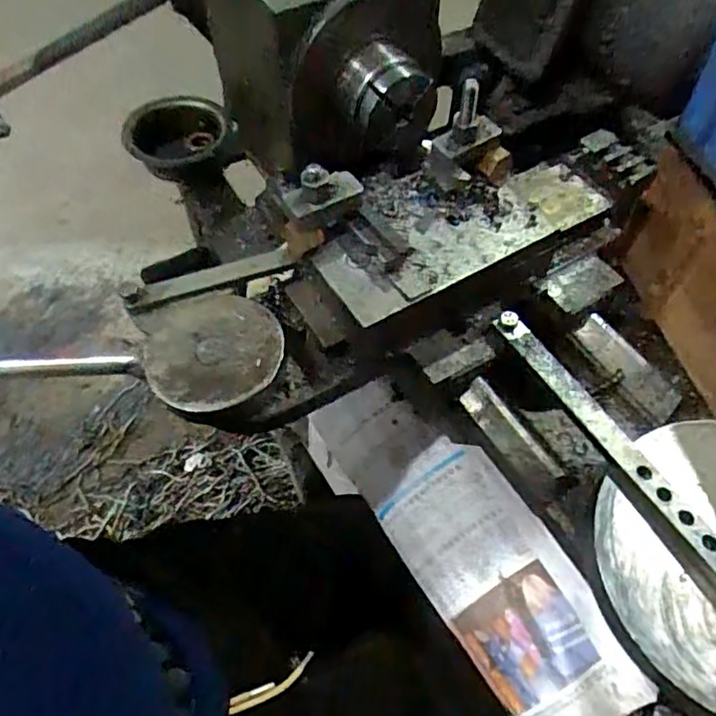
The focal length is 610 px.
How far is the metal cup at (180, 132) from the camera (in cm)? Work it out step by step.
Edge pixels: (121, 136), (224, 136)
True size ~ 13.1 cm
Apparent size = 224 - 121 = 103 px
Depth = focal length * true size / apparent size = 610 * 13.1 / 103 = 77.6 cm
